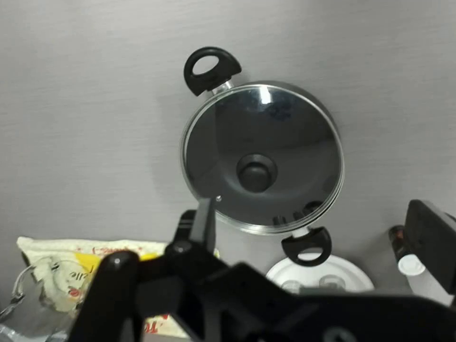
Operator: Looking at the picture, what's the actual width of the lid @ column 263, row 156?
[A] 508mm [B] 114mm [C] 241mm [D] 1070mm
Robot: C
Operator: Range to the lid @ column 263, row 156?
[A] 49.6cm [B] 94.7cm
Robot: A
